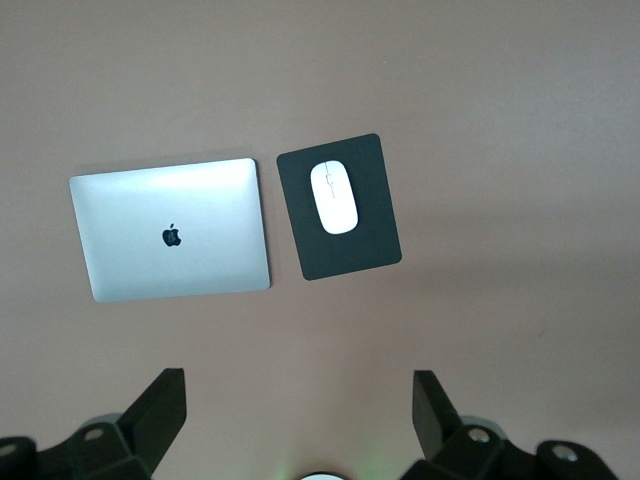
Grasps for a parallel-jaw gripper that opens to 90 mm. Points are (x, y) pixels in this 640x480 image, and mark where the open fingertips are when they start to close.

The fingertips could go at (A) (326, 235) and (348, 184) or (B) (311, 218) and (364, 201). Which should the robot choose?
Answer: B

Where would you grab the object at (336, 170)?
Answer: [[310, 203], [358, 191]]

